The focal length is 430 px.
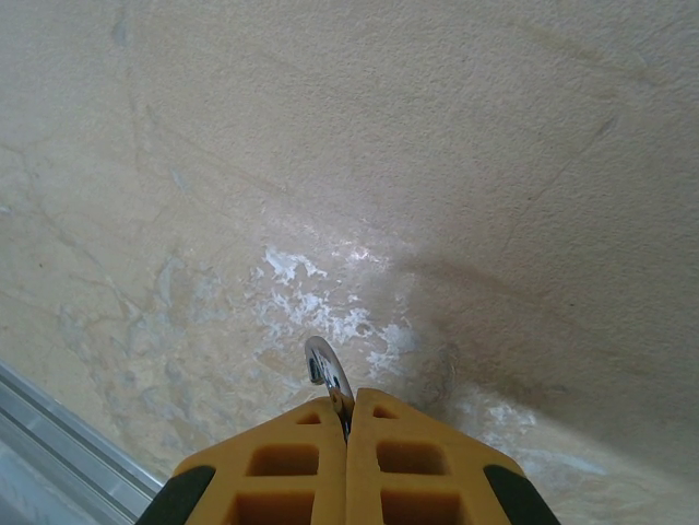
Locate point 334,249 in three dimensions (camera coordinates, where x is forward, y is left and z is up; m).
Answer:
(0.111, 0.003, 0.003)

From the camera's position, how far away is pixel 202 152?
122 mm

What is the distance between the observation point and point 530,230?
0.088m

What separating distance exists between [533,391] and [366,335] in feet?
0.139

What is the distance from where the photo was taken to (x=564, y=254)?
0.086 metres

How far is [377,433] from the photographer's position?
7.4 cm

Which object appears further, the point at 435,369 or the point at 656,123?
the point at 435,369

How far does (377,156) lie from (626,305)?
0.196 feet

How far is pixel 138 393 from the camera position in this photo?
0.583 feet

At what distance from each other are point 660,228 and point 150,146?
132 mm

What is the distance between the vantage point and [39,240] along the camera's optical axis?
0.583 feet

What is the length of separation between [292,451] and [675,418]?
0.251ft

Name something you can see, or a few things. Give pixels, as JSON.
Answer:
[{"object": "small silvery key", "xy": [323, 366]}]

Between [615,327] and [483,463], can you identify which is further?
[615,327]

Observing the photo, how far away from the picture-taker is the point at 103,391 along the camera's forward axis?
0.628ft

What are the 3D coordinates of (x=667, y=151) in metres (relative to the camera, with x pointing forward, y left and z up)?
(0.074, -0.055, 0.019)

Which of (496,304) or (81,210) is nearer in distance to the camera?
(496,304)

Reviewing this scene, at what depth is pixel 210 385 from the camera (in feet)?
0.503
